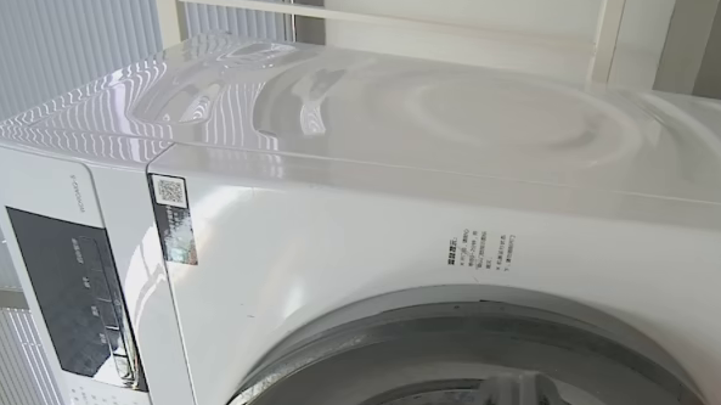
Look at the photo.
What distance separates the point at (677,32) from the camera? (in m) 1.221m
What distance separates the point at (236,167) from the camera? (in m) 0.472m
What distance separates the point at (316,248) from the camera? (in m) 0.462m
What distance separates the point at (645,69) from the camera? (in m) 1.299m
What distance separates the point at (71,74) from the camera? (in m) 1.554m
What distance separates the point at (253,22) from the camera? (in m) 1.434m
